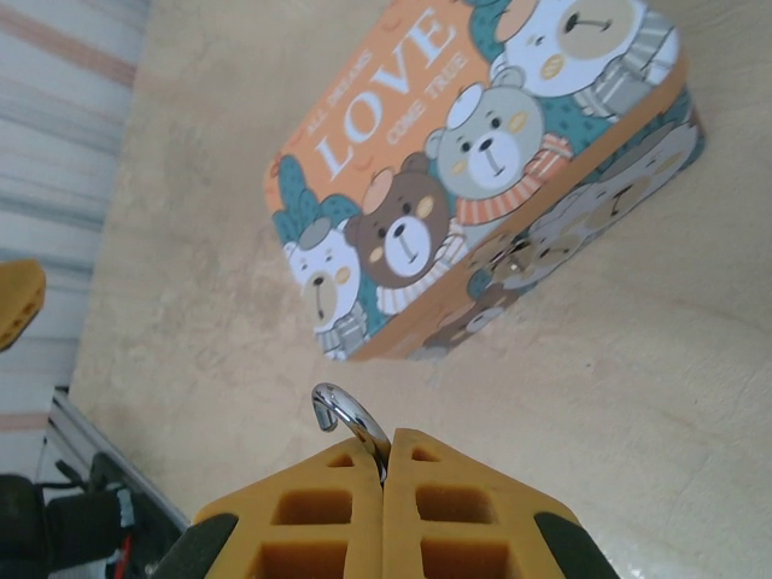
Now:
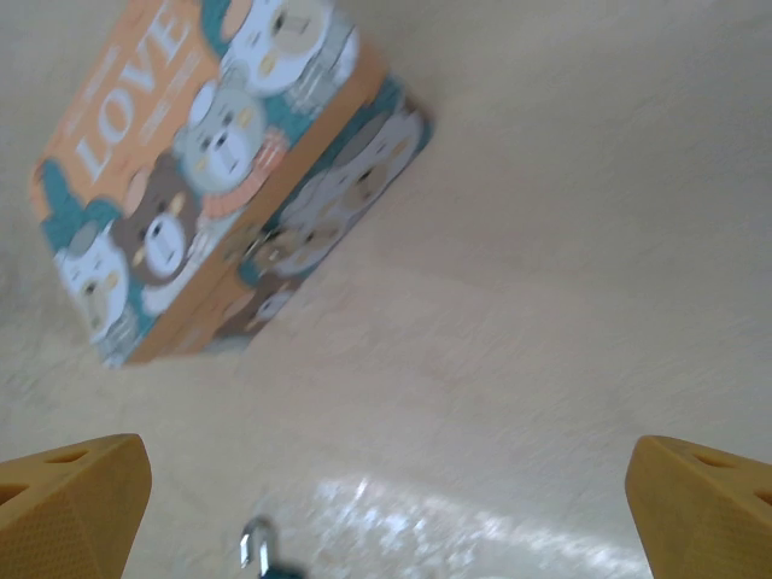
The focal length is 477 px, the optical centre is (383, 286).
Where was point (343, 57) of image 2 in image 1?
[655, 61]
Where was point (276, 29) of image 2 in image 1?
[566, 31]
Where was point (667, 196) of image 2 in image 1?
out of view
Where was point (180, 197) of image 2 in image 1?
[429, 199]
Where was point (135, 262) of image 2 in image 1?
[371, 260]
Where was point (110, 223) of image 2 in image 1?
[346, 220]
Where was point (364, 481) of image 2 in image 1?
hidden
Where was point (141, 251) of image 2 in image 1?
[380, 250]
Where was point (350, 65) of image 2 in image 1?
[663, 70]
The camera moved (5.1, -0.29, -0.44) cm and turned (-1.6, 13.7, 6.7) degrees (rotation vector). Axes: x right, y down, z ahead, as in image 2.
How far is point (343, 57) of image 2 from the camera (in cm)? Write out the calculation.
Same point in image 1: (655, 61)
Lens distortion: small
With the camera's turn undone = (655, 61) rotated by (1.6, -13.7, -6.7) degrees = (497, 44)
Disparity in x = 497 − 343 = 154 px
Pixels from centre = 497 − 383 = 114 px
Depth = (focal length × move right − pixels from centre × move ahead) ÷ disparity = (477 × 5.1 − 114 × (-0.44)) ÷ 154 = (2432.7 − (-50.16)) ÷ 154 = 2482.86 ÷ 154 = 16.1 cm
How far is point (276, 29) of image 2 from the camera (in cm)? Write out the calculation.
Same point in image 1: (566, 31)
Lens distortion: small
With the camera's turn undone = (566, 31) rotated by (1.6, -13.7, -6.7) degrees = (416, 15)
Disparity in x = 416 − 276 = 140 px
Pixels from centre = 416 − 383 = 33 px
Depth = (focal length × move right − pixels from centre × move ahead) ÷ disparity = (477 × 5.1 − 33 × (-0.44)) ÷ 140 = (2432.7 − (-14.52)) ÷ 140 = 2447.22 ÷ 140 = 17.5 cm
